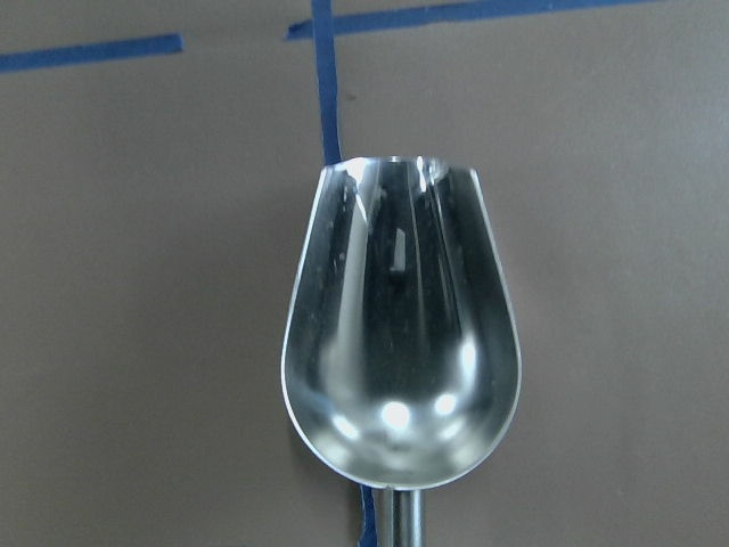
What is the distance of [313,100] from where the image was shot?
0.27 m

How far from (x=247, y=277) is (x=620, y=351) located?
7.37 inches

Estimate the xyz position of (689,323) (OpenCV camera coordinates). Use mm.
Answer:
(159, 25, 258)

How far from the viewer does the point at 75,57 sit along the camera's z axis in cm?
26.9

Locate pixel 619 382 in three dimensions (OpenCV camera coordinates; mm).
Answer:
(124, 54, 257)

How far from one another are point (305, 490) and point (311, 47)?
22.1 centimetres

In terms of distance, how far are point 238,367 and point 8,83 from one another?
0.19 meters

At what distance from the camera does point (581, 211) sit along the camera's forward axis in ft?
0.85

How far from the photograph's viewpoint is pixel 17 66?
0.885ft

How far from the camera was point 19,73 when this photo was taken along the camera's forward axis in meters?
0.27

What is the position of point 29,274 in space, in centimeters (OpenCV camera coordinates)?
(-17.0, 0.1, 26.6)

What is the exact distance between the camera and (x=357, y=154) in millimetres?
263

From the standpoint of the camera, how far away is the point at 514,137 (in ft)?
0.86

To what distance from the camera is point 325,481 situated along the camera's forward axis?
25.9 centimetres

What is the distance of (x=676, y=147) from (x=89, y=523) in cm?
34.5

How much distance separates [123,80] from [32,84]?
0.156 ft

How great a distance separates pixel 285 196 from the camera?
26.4 cm

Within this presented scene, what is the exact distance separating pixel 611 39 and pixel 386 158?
127mm
